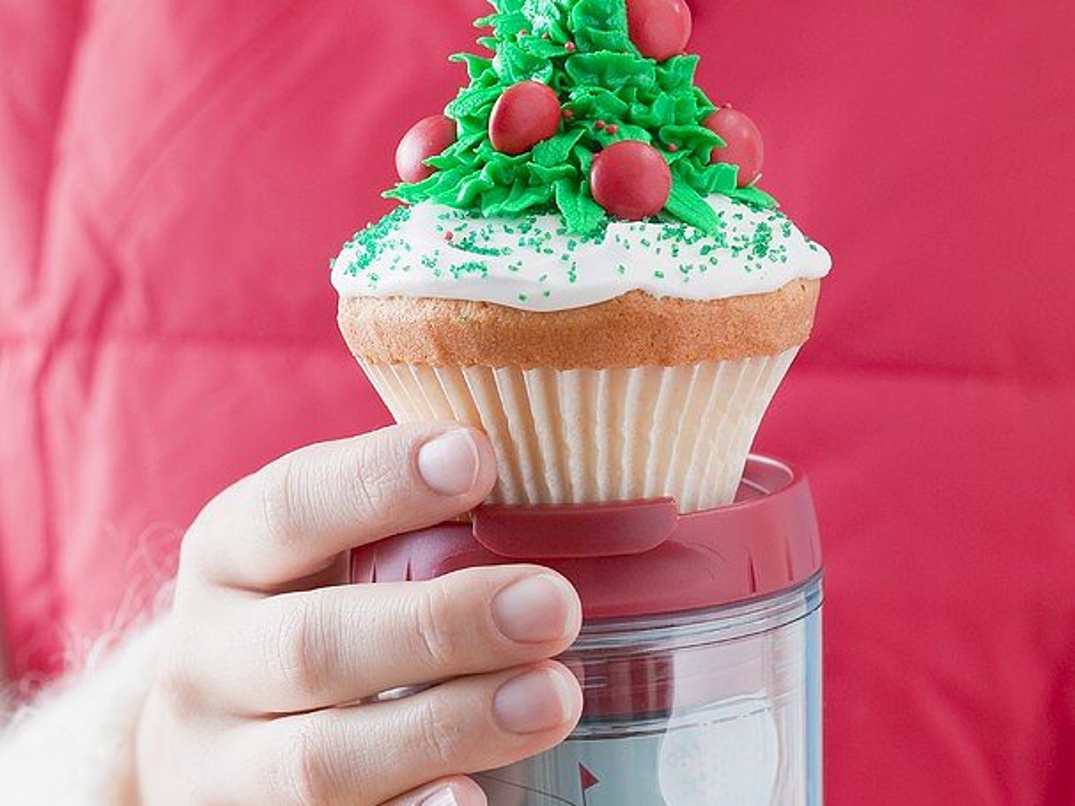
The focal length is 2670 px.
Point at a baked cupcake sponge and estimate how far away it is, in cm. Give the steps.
Position in the image: (592, 387)
Edge pixels: (365, 371), (771, 394)
Size in pixels = sqrt((771 - 365)**2 + (394 - 371)**2) = 407 px
True size ~ 7.2 cm
Depth = focal length * true size / size in pixels = 2670 * 7.2 / 407 = 47.2 cm
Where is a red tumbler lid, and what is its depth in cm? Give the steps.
Position in the image: (627, 548)
Edge pixels: (351, 560), (815, 541)
Size in pixels = sqrt((815 - 351)**2 + (560 - 541)**2) = 464 px
True size ~ 8.2 cm
Depth = focal length * true size / size in pixels = 2670 * 8.2 / 464 = 47.2 cm
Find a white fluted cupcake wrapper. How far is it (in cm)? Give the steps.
Position in the image: (601, 426)
Edge pixels: (386, 406), (753, 433)
Size in pixels = sqrt((753 - 386)**2 + (433 - 406)**2) = 368 px
True size ~ 6.6 cm
Depth = focal length * true size / size in pixels = 2670 * 6.6 / 368 = 47.9 cm
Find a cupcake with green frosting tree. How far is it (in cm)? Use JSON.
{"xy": [585, 229], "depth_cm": 45.6}
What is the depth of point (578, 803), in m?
0.479
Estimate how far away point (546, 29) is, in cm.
47.8
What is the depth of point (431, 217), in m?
0.467
